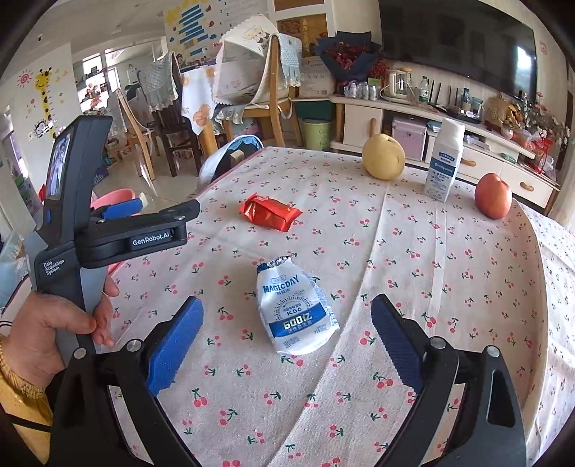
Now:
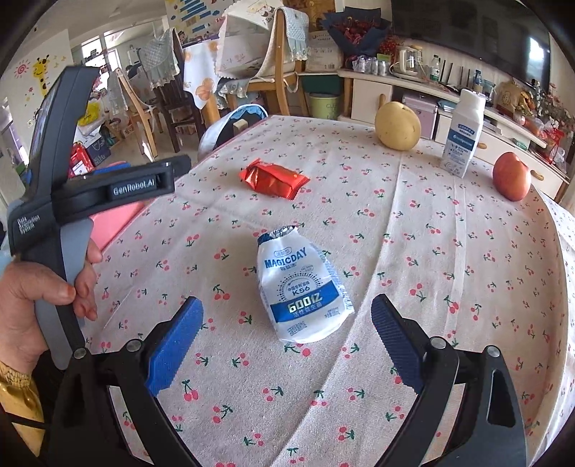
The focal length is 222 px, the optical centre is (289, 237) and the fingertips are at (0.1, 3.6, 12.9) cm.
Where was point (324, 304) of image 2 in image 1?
[314, 322]
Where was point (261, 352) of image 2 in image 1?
[262, 363]
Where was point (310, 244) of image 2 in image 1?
[301, 272]
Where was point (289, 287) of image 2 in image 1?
[284, 308]
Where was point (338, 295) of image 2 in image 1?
[325, 315]
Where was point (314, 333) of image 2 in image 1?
[306, 346]
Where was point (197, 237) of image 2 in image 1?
[202, 265]
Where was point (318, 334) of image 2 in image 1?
[309, 347]
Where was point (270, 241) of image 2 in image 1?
[267, 270]
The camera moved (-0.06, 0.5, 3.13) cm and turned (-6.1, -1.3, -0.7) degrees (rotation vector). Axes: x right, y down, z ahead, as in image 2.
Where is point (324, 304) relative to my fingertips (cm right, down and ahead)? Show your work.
Same point in image 1: (314, 322)
Lens distortion: small
With the camera's turn undone = (314, 322) rotated by (6.1, 1.3, 0.7) degrees = (317, 296)
Parallax in y = 296 - 304 = -8 px, too small to triangulate
Estimated depth: about 13.9 cm
Right of the camera: about 2.3 cm
Down from the camera: about 4.3 cm
Offset = (right, down, depth) - fingertips = (2.3, 4.3, 13.9) - (0.1, 3.6, 12.9) = (2.2, 0.7, 1.0) cm
Is that point where the fingertips would close? maybe
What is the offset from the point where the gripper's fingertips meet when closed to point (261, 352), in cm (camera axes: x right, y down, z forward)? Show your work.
Same point in image 1: (262, 363)
Lens distortion: too large to triangulate
Estimated depth: about 14.2 cm
Right of the camera: about -1.9 cm
Down from the camera: about 8.2 cm
Offset = (right, down, depth) - fingertips = (-1.9, 8.2, 14.2) - (0.1, 3.6, 12.9) = (-2.0, 4.6, 1.3) cm
Is that point where the fingertips would close? no
